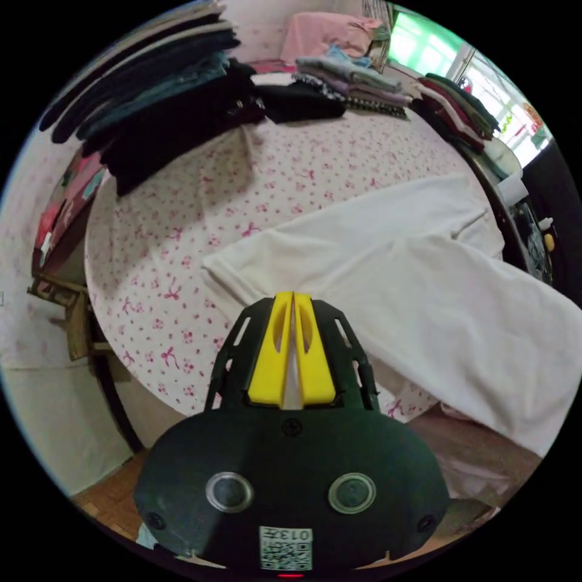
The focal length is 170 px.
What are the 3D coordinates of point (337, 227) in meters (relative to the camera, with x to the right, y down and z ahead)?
(0.068, -0.100, 0.237)

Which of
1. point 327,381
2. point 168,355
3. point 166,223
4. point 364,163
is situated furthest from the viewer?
point 364,163

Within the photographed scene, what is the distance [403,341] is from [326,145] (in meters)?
0.400

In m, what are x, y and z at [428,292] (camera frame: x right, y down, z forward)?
(0.215, -0.004, 0.218)

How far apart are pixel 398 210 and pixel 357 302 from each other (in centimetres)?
19.8

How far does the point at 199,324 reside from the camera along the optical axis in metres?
0.210

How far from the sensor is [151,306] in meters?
0.210

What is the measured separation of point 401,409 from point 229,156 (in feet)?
1.797

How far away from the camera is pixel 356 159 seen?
27.2 cm

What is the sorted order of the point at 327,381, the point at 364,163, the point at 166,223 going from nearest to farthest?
the point at 327,381 → the point at 166,223 → the point at 364,163

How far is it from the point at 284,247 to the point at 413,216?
0.250 meters

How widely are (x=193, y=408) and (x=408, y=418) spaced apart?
33.7cm

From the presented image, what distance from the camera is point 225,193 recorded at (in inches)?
9.61

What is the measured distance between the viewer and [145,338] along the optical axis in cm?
20.1

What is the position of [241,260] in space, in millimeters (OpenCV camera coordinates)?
(-65, -43, 210)

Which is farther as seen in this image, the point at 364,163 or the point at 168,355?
the point at 364,163

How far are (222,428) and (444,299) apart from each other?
1.103ft

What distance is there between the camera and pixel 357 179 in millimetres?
261

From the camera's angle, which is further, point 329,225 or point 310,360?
point 329,225

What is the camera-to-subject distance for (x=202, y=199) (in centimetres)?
24.2

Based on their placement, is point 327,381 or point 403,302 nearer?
point 327,381

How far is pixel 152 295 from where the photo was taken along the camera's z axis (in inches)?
8.36

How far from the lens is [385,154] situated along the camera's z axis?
28.4cm
